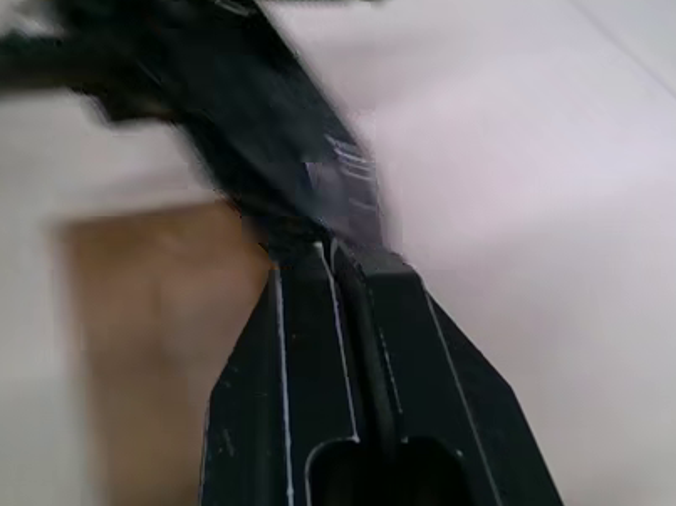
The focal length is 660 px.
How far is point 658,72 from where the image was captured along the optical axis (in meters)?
0.293

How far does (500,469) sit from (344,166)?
6.8cm

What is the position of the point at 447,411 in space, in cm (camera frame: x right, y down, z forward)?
(1.0, 1.5, 6.6)

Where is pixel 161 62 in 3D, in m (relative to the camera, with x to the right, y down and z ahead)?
(-0.037, -0.040, 0.132)

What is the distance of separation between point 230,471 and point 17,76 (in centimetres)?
10.5

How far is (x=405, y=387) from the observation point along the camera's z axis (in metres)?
0.067

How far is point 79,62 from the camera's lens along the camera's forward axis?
135 mm

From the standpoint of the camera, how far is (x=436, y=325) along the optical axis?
75 millimetres

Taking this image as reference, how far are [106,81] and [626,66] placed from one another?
238mm

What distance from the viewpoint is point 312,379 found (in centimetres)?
6.7

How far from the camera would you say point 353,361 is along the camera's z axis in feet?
0.232

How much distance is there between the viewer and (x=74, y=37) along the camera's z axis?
138mm

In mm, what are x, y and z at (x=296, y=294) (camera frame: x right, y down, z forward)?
(-5, 5, 79)

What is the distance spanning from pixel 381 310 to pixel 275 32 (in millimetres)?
87

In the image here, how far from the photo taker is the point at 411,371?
0.069 metres

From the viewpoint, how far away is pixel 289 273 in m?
0.086
